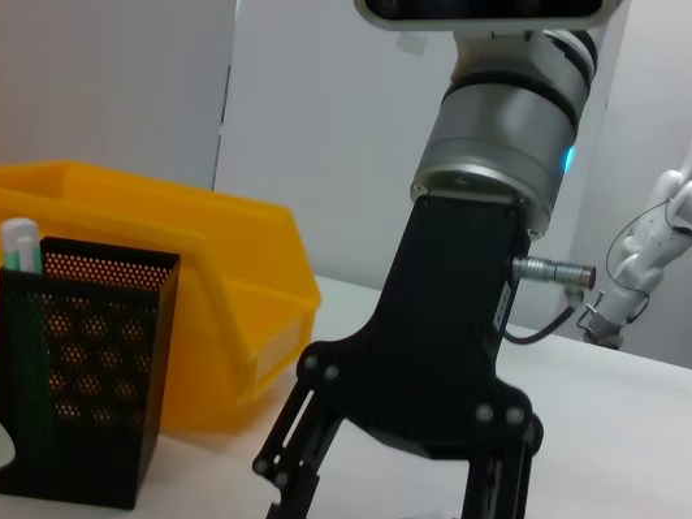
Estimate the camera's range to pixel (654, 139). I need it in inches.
94.9in.
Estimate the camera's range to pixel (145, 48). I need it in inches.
28.1in.
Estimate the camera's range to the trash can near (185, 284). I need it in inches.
16.9in.
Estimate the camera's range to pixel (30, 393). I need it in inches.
14.0in.
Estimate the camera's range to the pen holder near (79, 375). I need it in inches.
14.0in.
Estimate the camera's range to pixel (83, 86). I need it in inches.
25.3in.
